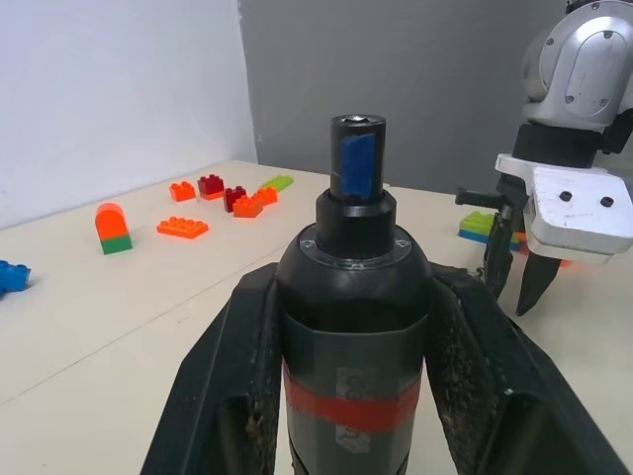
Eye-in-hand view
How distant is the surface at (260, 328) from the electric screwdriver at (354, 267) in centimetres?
about 2.0 cm
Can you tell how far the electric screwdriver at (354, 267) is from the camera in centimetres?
about 7.5 cm
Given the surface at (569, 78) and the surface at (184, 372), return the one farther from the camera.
the surface at (569, 78)
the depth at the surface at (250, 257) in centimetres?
about 47.5 cm
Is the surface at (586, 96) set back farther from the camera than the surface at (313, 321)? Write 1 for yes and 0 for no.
1
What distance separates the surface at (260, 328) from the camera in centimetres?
about 7.0 cm
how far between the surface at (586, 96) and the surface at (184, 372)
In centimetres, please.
about 25.9 cm
